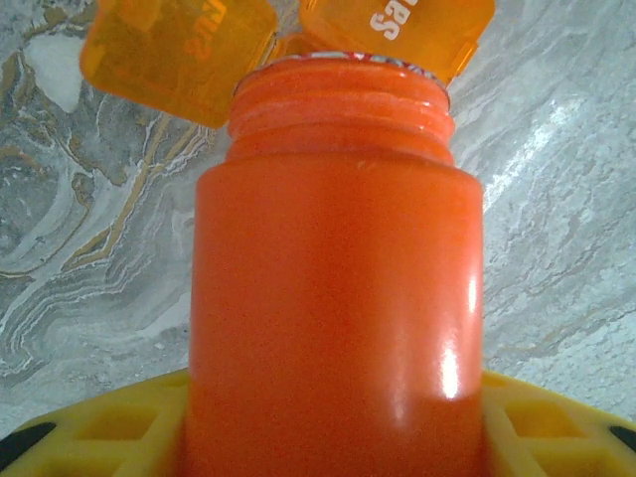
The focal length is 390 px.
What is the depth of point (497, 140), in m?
0.119
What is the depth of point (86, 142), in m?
0.113
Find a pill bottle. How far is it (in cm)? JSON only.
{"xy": [333, 298], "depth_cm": 5.5}
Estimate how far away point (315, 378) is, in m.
0.055
